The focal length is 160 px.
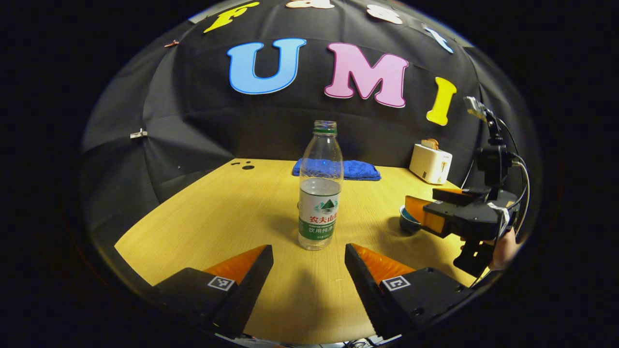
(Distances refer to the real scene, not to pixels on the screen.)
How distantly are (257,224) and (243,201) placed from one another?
0.371 ft

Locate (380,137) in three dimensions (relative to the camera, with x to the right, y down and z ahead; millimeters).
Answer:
(327, -198, 630)

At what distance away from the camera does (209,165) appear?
681mm

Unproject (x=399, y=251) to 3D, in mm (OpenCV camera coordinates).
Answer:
(180, 168, 234)

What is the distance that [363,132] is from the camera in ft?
2.031

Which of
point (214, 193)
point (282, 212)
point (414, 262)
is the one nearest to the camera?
point (414, 262)

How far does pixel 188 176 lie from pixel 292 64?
77.6 cm

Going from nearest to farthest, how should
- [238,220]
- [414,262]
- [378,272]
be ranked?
1. [378,272]
2. [414,262]
3. [238,220]

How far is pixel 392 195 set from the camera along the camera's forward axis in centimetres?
45.2

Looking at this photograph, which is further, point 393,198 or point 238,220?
point 393,198

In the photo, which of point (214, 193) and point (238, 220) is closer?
point (238, 220)

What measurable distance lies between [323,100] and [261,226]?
0.540m

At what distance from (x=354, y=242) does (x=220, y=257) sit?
0.842 feet

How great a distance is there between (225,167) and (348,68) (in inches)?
27.78

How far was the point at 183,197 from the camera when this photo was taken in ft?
1.209

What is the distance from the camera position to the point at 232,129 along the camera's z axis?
0.616 m

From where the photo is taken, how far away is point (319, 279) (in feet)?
0.620

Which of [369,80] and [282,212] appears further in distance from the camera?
[369,80]

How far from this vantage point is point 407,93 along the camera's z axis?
0.482 metres

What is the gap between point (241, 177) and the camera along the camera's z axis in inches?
21.22

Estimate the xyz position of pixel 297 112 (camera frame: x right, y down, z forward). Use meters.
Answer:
(-0.047, -0.290, 0.575)

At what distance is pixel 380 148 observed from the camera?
26.04 inches

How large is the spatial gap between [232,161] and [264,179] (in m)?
0.292
